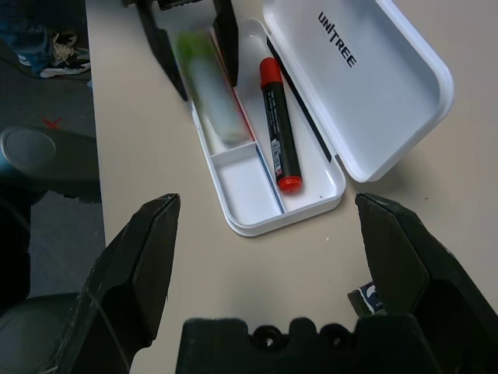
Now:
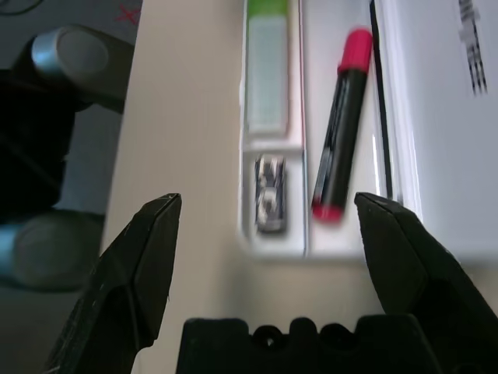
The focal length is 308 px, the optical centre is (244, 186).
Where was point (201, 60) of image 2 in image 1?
[154, 107]
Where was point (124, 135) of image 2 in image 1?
[103, 178]
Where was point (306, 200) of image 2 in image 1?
[271, 179]
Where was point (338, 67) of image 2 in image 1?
[261, 84]
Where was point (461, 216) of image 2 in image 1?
[376, 141]
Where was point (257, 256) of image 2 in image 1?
[248, 234]
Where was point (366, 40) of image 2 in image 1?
[273, 63]
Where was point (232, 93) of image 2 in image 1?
[186, 123]
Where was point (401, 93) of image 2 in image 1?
[309, 88]
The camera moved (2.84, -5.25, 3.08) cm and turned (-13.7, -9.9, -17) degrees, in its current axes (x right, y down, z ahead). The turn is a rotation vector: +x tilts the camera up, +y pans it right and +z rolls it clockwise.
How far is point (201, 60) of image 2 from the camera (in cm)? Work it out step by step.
In image 1: (154, 107)
Lens distortion: small
Without the rotation = (154, 107) rotated by (13.7, 9.9, 17) degrees = (243, 9)
Disparity in y = 9 - 60 = -51 px
Pixels from centre = 9 - 186 = -177 px
Depth = (focal length * move down - pixels from centre * move ahead) / disparity = (308 * (-5.25) - (-177) * 3.08) / (-51) = (-1617 - (-545.16)) / (-51) = -1071.84 / (-51) = 21.0 cm
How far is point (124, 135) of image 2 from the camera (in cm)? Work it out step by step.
In image 1: (103, 178)
Lens distortion: small
Without the rotation = (103, 178) rotated by (13.7, 9.9, 17) degrees = (177, 73)
Disparity in y = 73 - 135 = -62 px
Pixels from centre = 73 - 186 = -113 px
Depth = (focal length * move down - pixels from centre * move ahead) / disparity = (308 * (-5.25) - (-113) * 3.08) / (-62) = (-1617 - (-348.04)) / (-62) = -1268.96 / (-62) = 20.5 cm
